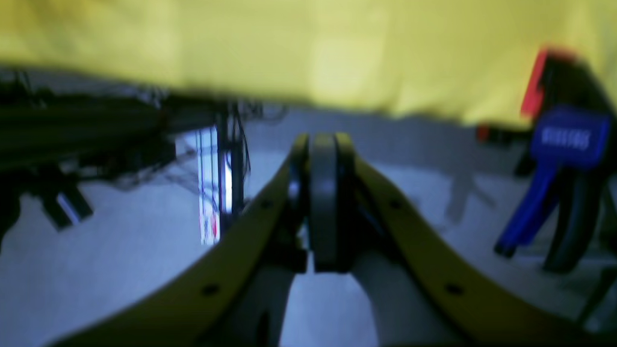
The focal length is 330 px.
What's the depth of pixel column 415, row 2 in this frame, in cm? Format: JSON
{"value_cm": 25}

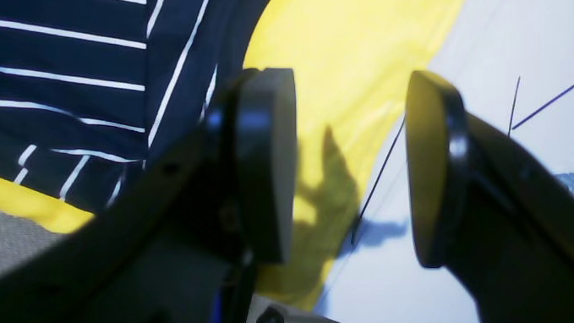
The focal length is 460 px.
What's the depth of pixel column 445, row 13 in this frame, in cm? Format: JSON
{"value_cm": 35}

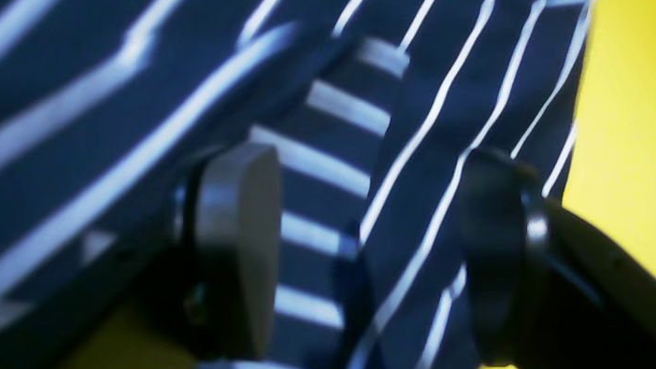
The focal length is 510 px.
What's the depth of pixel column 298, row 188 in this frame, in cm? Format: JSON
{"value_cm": 19}

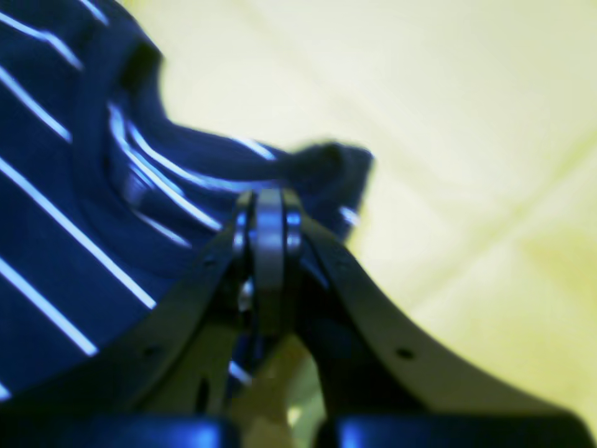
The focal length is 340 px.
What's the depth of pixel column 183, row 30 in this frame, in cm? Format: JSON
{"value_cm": 19}

